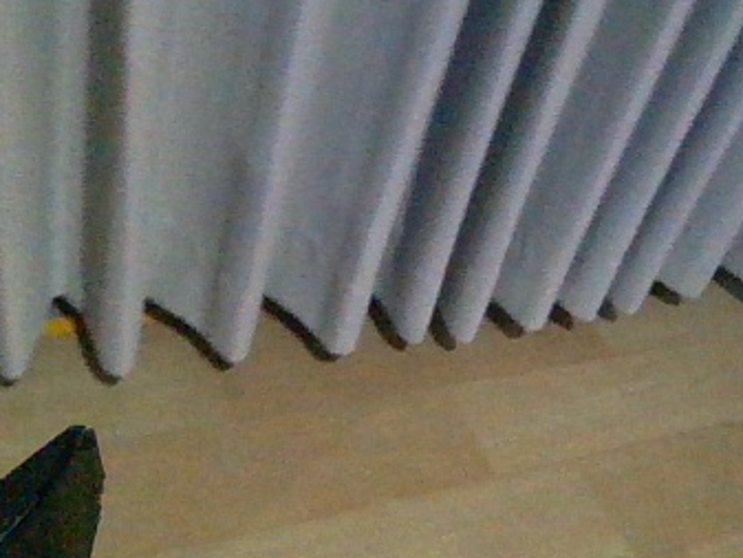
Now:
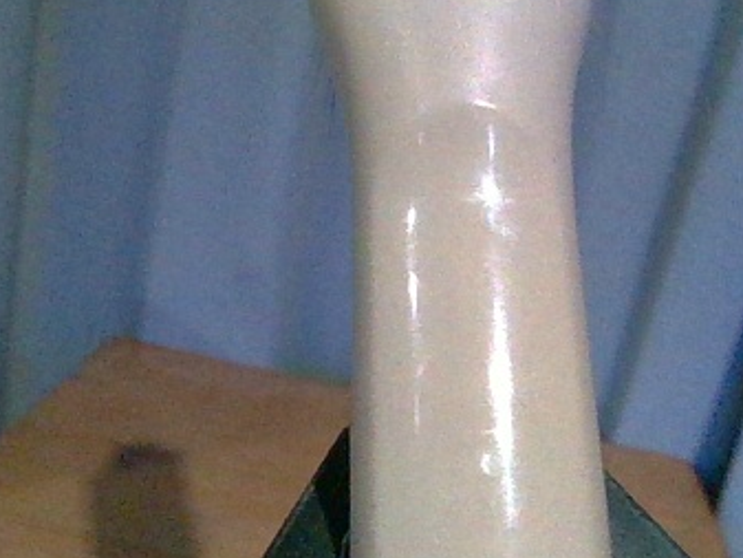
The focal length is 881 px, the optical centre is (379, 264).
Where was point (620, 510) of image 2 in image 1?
on the gripper
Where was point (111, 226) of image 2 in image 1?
out of view
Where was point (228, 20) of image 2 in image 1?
out of view
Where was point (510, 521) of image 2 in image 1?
moved
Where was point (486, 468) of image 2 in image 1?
out of view
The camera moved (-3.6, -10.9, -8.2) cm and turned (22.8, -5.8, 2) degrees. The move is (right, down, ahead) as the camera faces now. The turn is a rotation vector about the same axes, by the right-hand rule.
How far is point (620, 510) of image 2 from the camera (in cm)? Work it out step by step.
Match in image 1: it moves with the camera, so can't triangulate
Estimated depth ~ 8.3 cm
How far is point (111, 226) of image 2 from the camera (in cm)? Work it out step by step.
Match in image 1: out of view, so can't triangulate
Estimated depth ~ 70.1 cm
